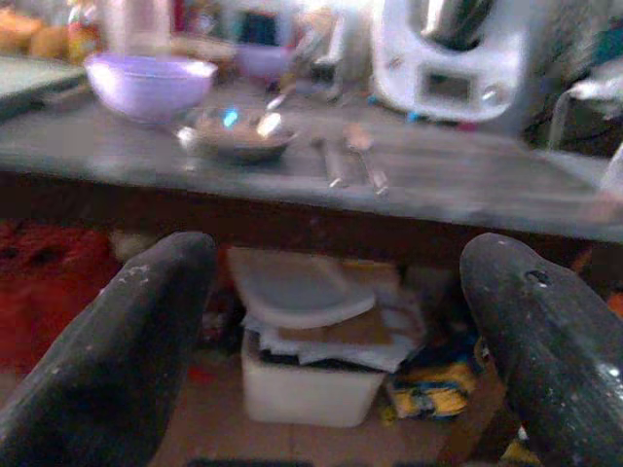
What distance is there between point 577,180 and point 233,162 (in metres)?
0.493

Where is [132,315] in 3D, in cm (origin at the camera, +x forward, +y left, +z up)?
(6.3, 2.9, -1.3)

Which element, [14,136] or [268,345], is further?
[268,345]

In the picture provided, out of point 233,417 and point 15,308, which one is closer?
point 15,308

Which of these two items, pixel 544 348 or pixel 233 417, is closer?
pixel 544 348

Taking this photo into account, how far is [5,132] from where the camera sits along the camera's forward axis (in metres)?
0.380

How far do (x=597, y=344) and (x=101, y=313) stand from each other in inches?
3.05

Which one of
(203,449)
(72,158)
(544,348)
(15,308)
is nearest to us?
(544,348)

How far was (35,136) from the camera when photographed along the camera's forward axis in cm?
38.5

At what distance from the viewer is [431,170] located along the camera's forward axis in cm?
49.4

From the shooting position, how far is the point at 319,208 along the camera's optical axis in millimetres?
378

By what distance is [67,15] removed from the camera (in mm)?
598

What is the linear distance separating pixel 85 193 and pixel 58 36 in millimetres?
416

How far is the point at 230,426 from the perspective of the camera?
3.018 ft

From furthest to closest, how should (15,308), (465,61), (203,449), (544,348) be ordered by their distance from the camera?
(203,449), (465,61), (15,308), (544,348)

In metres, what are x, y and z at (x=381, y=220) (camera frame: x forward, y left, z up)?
(0.389, -0.063, 0.013)

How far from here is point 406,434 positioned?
38.47 inches

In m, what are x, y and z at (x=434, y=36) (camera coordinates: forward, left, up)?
(0.743, -0.223, 0.373)

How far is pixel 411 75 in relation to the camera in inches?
28.58

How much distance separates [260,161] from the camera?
40.2 centimetres

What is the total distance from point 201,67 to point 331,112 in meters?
0.263

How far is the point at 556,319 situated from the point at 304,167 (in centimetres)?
37.2

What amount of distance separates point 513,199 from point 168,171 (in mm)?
373
